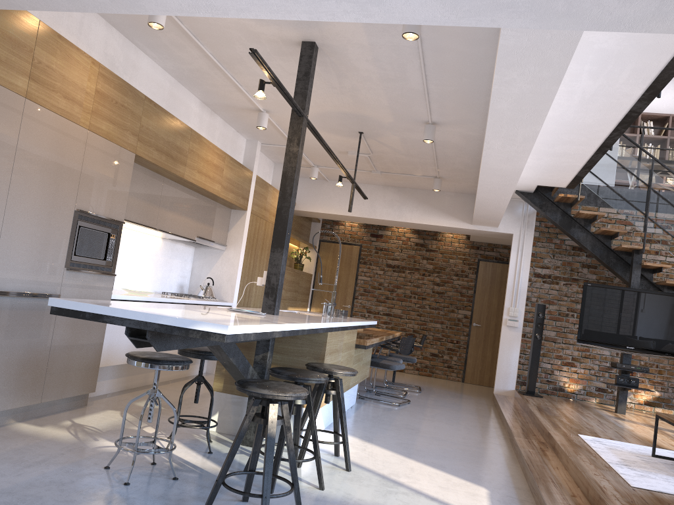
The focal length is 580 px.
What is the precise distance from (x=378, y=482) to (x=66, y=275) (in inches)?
97.9

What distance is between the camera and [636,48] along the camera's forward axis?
142 inches

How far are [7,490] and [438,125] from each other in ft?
14.8

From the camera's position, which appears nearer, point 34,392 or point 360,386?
point 34,392

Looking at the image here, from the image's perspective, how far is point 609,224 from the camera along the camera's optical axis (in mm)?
8009

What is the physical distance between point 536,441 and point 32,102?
464 cm

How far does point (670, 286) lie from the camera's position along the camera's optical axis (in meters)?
7.29

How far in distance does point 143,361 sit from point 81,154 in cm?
177

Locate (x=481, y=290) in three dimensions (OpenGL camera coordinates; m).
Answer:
(2.47, -0.50, -9.97)

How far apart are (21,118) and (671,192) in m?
6.86

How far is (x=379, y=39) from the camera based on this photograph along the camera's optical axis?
398cm

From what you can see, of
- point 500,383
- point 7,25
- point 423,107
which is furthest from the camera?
point 500,383

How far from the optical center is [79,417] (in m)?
4.09

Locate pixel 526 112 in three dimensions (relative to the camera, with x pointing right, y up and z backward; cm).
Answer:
(121, 95, -371)

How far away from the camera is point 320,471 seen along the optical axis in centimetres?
329

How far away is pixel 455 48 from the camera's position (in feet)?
13.0

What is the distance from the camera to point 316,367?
3.76 meters

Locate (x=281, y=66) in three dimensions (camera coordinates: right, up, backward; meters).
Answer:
(-0.45, 1.57, -4.68)

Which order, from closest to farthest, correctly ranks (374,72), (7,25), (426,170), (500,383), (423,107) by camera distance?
(7,25) → (374,72) → (423,107) → (426,170) → (500,383)

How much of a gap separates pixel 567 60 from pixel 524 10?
2.78 feet

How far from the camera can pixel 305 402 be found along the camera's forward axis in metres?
3.33

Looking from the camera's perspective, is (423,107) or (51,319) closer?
(51,319)

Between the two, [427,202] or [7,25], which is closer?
[7,25]
